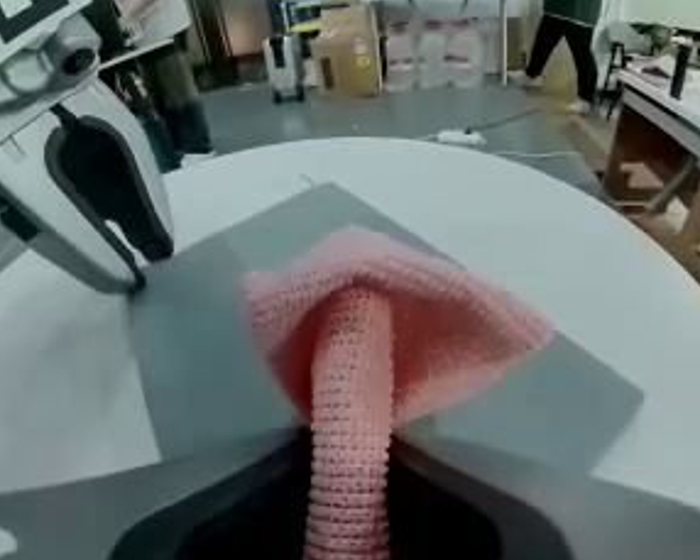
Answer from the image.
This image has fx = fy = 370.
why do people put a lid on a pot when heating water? a lid traps heat and steam, so the water boils faster and uses less energy.
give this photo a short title robot gripper holding a pink cloth
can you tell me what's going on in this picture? a gripper is holding up a pink knitted cloth over a grey mat on a round white table, with another robot gripper to the left and a cluttered room behind.
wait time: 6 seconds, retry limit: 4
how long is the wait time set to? 6 seconds
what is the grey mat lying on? a round white table
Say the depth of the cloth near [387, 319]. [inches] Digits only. 3.8
